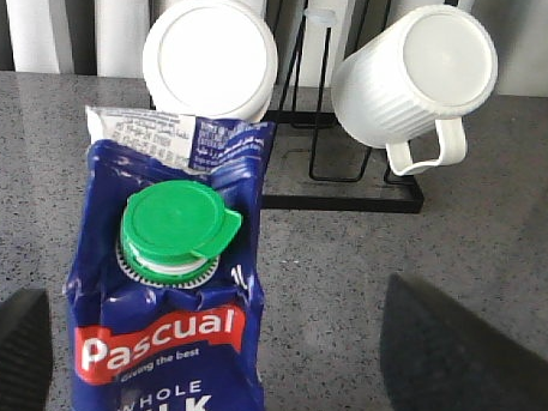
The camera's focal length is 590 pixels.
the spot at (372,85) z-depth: 40 cm.
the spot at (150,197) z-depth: 17 cm.
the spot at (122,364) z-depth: 17 cm.
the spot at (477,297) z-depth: 43 cm.
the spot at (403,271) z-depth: 44 cm.
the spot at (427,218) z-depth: 49 cm.
